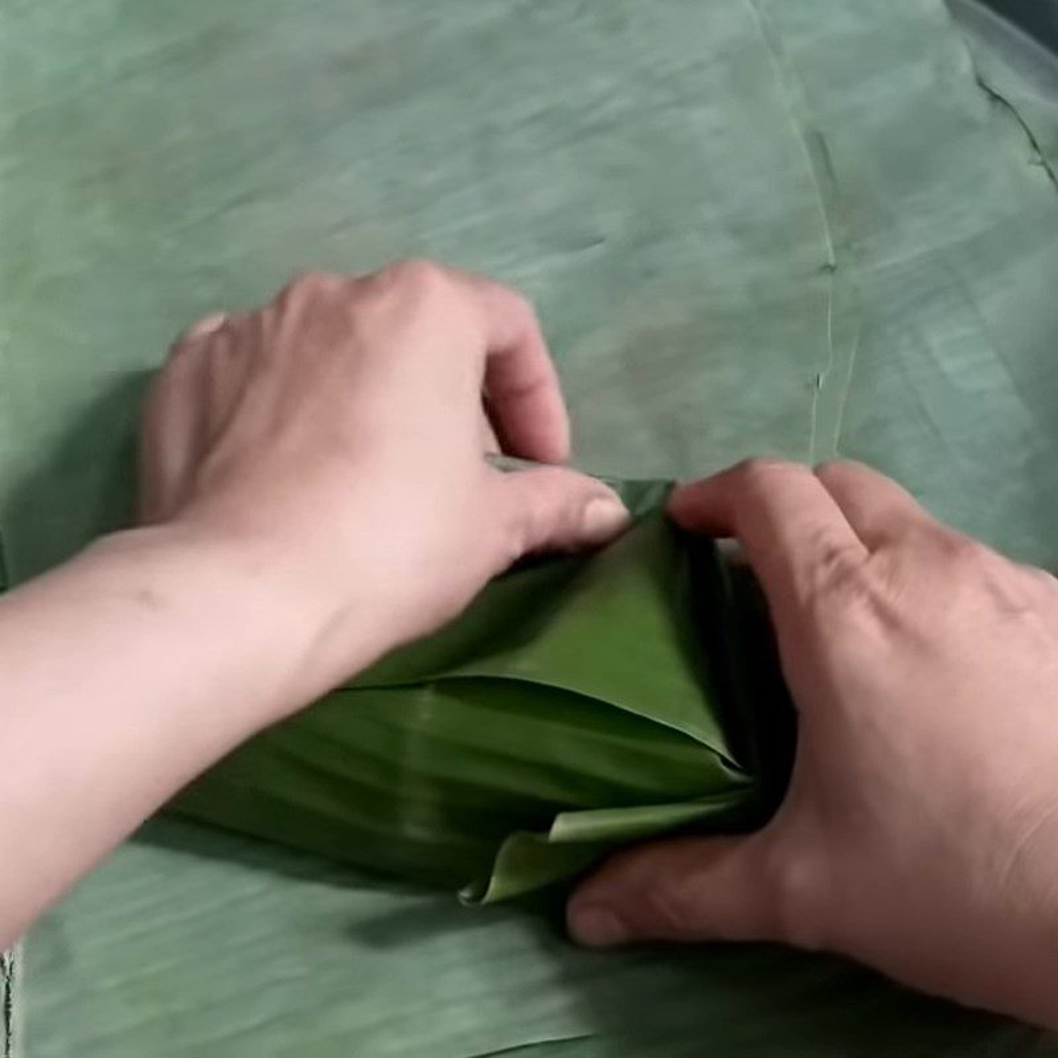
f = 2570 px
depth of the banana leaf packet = 25.5 inches
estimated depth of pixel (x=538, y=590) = 27.7 inches
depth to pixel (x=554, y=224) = 32.5 inches
